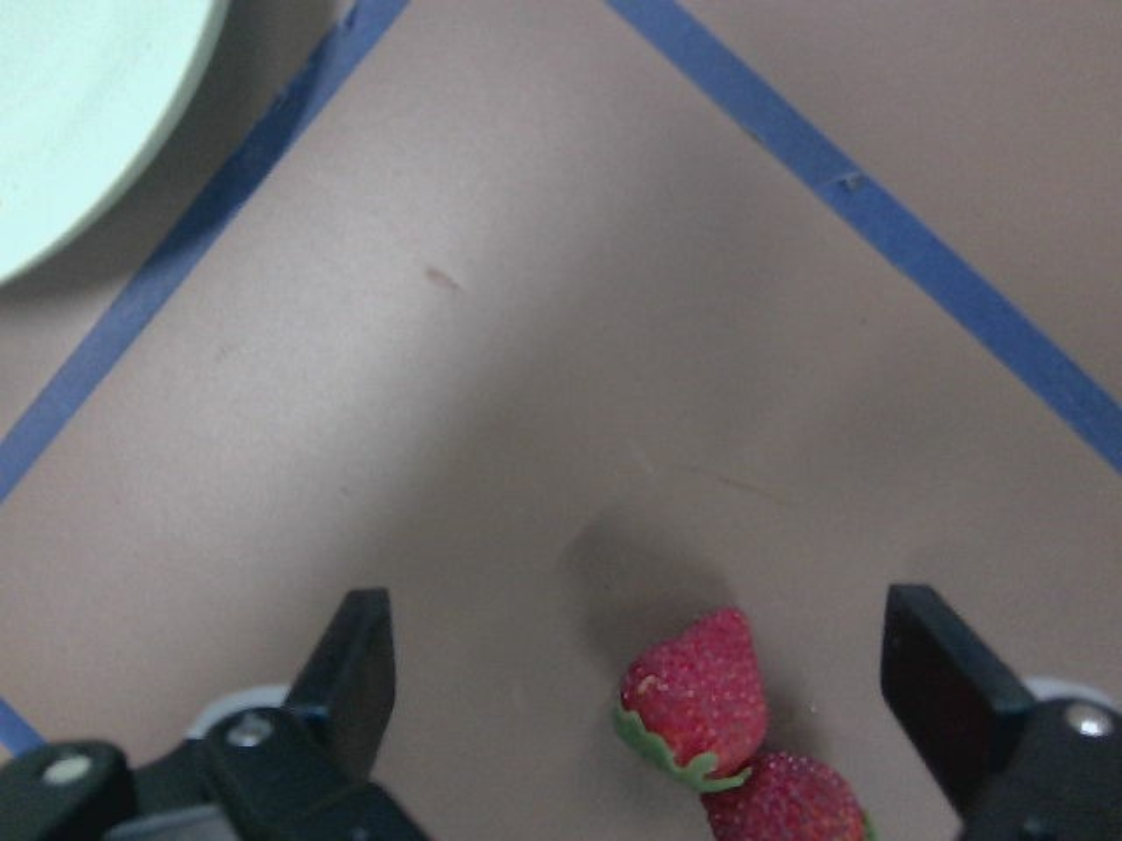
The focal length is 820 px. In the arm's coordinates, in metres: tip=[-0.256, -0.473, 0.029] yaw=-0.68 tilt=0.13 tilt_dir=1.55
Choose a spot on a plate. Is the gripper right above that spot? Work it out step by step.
Plate: at (99, 74)
Spot straight below the gripper: (638, 576)
Offset right in the image ≈ -0.115 m
Offset up in the image ≈ 0.112 m
Image right, in the arm's axes = (cos(yaw), sin(yaw)) = (cos(-0.68), sin(-0.68)) = (0.778, -0.629)
Image up, in the arm's axes = (-sin(yaw), cos(yaw)) = (0.629, 0.778)
Move = offset right · image right + offset up · image up = -0.115 · (0.778, -0.629) + 0.112 · (0.629, 0.778) = (-0.019, 0.159) m
Goal = tip + move = (-0.256, -0.473) + (-0.019, 0.159) = (-0.275, -0.314) m
Distance to move = √((-0.019)² + 0.159²) = 0.160 m
Lined up (within 0.02 m)? 0.160 ≥ 0.02, so no
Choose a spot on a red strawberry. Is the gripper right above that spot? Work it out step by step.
Red strawberry: at (691, 710)
Spot straight below the gripper: (638, 576)
Offset right in the image ≈ 0.011 m
Offset up in the image ≈ -0.018 m
Image right, in the arm's axes = (cos(yaw), sin(yaw)) = (cos(-0.68), sin(-0.68)) = (0.778, -0.629)
Image up, in the arm's axes = (-sin(yaw), cos(yaw)) = (0.629, 0.778)
Move = offset right · image right + offset up · image up = 0.011 · (0.778, -0.629) + (-0.018) · (0.629, 0.778) = (-0.003, -0.021) m
Goal = tip + move = (-0.256, -0.473) + (-0.003, -0.021) = (-0.259, -0.494) m
Distance to move = √((-0.003)² + (-0.021)²) = 0.021 m
Lined up (within 0.02 m)? 0.021 ≥ 0.02, so no
